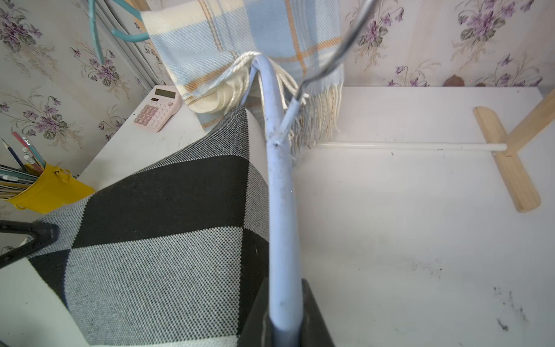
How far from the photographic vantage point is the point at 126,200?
0.20 meters

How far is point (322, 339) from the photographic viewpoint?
0.06m

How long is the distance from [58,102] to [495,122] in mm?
1059

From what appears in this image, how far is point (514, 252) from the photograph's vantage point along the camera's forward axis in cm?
29.4

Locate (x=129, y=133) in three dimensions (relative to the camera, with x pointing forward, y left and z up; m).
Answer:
(0.647, 0.460, 0.116)

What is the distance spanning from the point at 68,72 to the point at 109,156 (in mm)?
238

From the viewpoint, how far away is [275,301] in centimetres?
7.0

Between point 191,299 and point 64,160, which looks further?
point 64,160

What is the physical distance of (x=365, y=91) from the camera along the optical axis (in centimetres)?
53.9

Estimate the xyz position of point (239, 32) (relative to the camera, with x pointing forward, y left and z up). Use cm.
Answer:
(20.6, 3.8, 13.2)

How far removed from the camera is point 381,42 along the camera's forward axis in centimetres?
49.4

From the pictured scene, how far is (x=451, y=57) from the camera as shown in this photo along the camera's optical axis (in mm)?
475

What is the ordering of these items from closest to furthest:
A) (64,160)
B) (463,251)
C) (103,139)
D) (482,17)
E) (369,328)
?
(369,328) → (463,251) → (482,17) → (64,160) → (103,139)

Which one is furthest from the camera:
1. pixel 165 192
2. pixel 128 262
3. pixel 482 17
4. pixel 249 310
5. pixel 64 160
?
pixel 64 160

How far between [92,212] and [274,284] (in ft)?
0.71

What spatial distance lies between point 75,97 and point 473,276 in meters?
0.99

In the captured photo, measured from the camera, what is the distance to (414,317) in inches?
10.99

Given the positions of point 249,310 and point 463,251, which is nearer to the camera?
point 249,310

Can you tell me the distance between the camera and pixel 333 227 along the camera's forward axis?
36.3 centimetres

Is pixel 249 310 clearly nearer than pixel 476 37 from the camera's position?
Yes

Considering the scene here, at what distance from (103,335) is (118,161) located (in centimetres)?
56.2

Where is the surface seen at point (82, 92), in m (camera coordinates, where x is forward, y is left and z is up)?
(0.617, 0.580, 0.225)

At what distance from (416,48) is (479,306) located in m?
0.50
